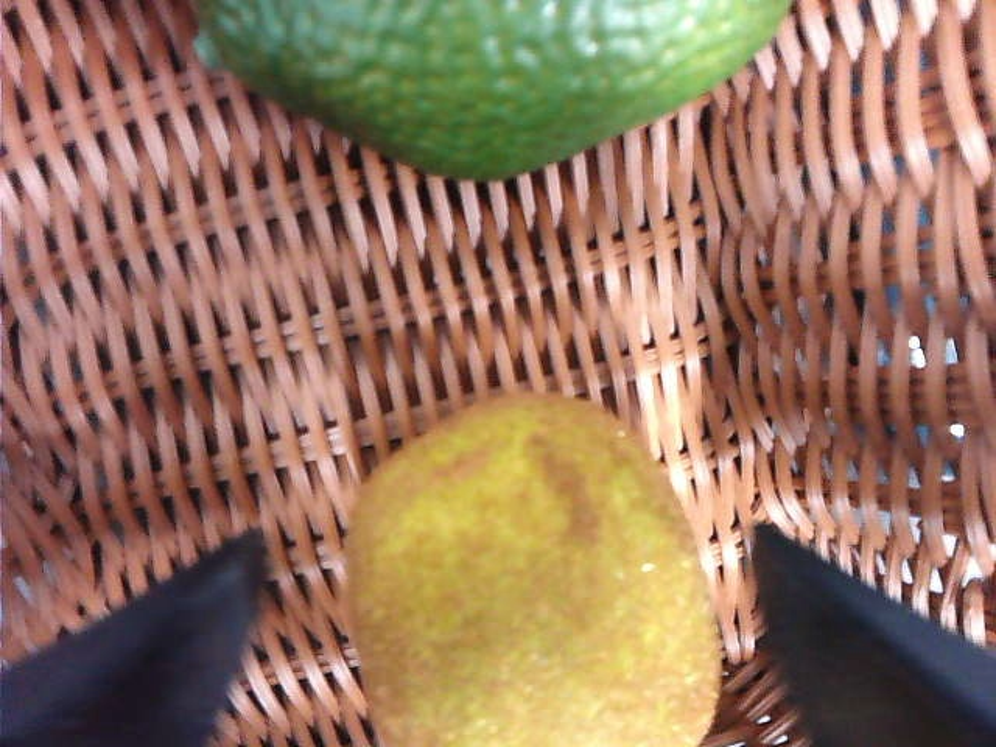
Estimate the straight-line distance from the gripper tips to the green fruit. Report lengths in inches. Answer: around 3.0 inches
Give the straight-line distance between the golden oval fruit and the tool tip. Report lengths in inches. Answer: around 1.1 inches
